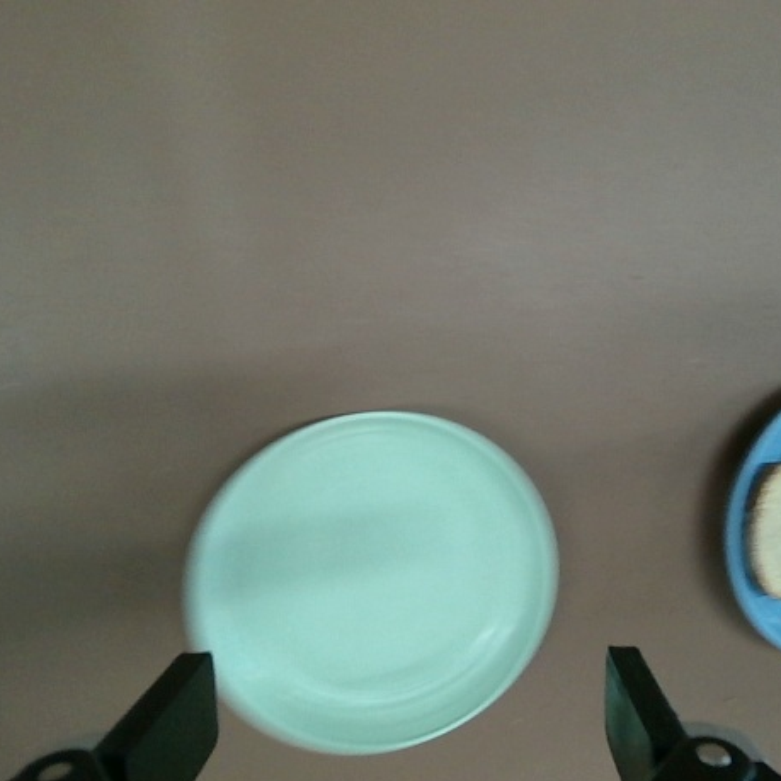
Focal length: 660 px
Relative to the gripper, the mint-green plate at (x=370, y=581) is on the left.
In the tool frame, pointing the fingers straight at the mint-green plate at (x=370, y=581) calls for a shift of 40 mm to the left and 53 mm down.
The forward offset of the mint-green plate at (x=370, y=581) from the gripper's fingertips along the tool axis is 216 mm.
